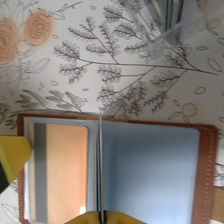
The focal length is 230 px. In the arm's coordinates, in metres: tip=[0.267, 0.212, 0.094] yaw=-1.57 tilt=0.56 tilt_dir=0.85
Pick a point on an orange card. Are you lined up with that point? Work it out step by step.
Orange card: at (65, 171)
Spot straight below the gripper: (145, 179)
Gap right in the picture: about -0.064 m
Gap up in the picture: about 0.000 m
Picture right, in the arm's axes = (cos(yaw), sin(yaw)) = (cos(-1.57), sin(-1.57)) = (0.001, -1.000)
Picture up, in the arm's axes = (-sin(yaw), cos(yaw)) = (1.000, 0.001)
Move = gap right * picture right + gap up * picture up = -0.064 * (0.001, -1.000) + 0.000 * (1.000, 0.001) = (0.000, 0.064) m
New position = tip + move = (0.267, 0.212) + (0.000, 0.064) = (0.267, 0.276) m
Length of the move = sqrt(0.000^2 + 0.064^2) = 0.064 m
Lined up (within 0.02 m)? 0.064 >= 0.02, so no
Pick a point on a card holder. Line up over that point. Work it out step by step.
Card holder: at (208, 177)
Spot straight below the gripper: (145, 179)
Gap right in the picture: about 0.038 m
Gap up in the picture: about 0.003 m
Picture right, in the arm's axes = (cos(yaw), sin(yaw)) = (cos(-1.57), sin(-1.57)) = (0.001, -1.000)
Picture up, in the arm's axes = (-sin(yaw), cos(yaw)) = (1.000, 0.001)
Move = gap right * picture right + gap up * picture up = 0.038 * (0.001, -1.000) + 0.003 * (1.000, 0.001) = (0.003, -0.038) m
New position = tip + move = (0.267, 0.212) + (0.003, -0.038) = (0.270, 0.174) m
Length of the move = sqrt(0.003^2 + (-0.038)^2) = 0.038 m
Lined up before moving (within 0.02 m)? 0.038 >= 0.02, so no
